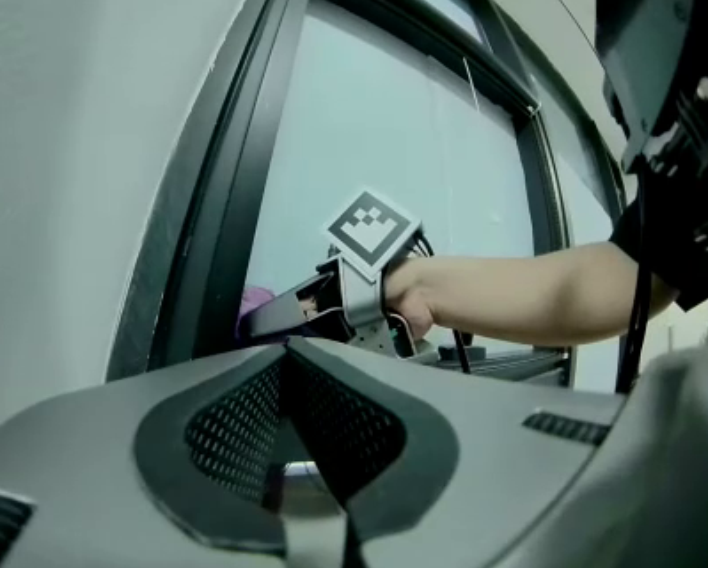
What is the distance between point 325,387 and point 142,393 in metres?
0.058

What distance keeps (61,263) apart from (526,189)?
1019 millimetres

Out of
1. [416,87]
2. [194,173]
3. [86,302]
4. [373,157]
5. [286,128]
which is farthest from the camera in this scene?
[416,87]

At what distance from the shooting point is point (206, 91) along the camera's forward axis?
190 mm

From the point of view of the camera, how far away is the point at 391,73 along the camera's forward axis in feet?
1.530

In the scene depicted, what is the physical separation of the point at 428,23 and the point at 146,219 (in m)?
0.724

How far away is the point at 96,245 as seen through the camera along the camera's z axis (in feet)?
0.489

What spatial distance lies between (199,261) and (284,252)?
0.458 feet

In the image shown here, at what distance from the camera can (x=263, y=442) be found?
0.101 m

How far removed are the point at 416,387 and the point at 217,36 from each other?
358 millimetres

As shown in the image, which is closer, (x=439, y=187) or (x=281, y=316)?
(x=281, y=316)

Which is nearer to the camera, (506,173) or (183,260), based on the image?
(183,260)

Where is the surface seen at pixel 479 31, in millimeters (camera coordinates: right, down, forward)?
(597, -969, 787)

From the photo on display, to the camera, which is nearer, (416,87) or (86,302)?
(86,302)

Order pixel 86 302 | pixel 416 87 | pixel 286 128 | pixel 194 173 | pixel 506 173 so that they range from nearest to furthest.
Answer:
pixel 86 302, pixel 194 173, pixel 286 128, pixel 416 87, pixel 506 173

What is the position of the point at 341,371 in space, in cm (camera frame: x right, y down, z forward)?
(-0.4, 3.0, 9.3)

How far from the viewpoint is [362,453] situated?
83mm

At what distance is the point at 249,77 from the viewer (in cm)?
22.8

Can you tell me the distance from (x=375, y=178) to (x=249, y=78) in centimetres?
25.8

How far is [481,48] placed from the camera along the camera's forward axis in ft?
1.736

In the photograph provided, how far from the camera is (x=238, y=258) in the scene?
22.8cm

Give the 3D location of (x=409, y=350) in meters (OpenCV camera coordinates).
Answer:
(0.053, 0.064, 0.269)

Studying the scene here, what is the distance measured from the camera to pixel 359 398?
8.1cm
